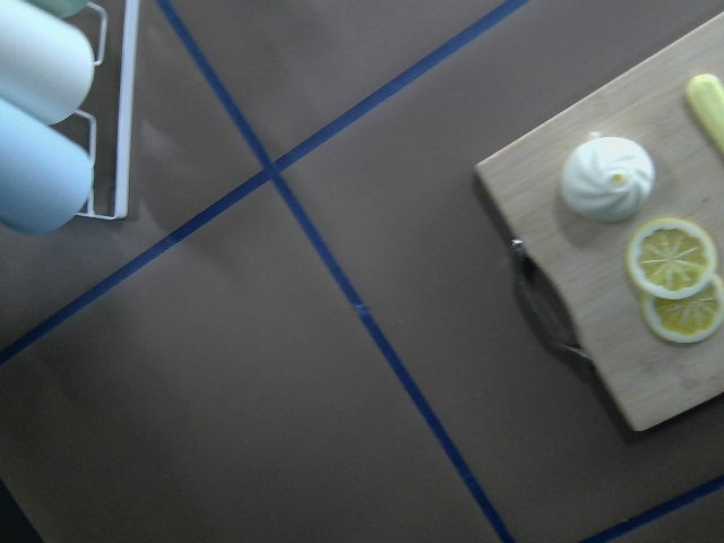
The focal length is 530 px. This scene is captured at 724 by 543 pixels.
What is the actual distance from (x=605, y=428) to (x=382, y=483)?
0.613ft

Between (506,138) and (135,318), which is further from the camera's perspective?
(135,318)

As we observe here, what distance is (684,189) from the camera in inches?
14.73

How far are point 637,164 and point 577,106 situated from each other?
6.3cm

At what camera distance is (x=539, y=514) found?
1.417ft

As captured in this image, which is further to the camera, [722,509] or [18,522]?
[18,522]

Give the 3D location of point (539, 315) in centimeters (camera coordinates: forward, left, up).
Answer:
(41.3, -13.8, -3.2)

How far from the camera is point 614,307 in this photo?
39.1cm

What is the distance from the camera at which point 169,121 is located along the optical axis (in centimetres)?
43.9

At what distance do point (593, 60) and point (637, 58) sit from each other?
0.101ft

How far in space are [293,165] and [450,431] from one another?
25.4 centimetres

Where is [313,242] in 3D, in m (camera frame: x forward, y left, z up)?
(0.433, 0.040, 0.026)

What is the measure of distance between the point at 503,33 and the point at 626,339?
247mm

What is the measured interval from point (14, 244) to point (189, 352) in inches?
7.44

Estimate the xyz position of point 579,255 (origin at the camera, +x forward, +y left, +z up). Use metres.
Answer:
(0.390, -0.161, 0.015)

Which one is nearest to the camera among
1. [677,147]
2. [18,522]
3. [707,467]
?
[677,147]

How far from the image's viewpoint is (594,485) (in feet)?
1.386

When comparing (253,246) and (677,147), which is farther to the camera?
(253,246)

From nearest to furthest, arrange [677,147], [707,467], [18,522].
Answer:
1. [677,147]
2. [707,467]
3. [18,522]

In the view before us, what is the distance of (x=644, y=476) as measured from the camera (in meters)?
0.416

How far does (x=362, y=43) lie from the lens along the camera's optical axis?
409 mm

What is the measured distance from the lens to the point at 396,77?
409 mm

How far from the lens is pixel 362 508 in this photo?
1.490 feet
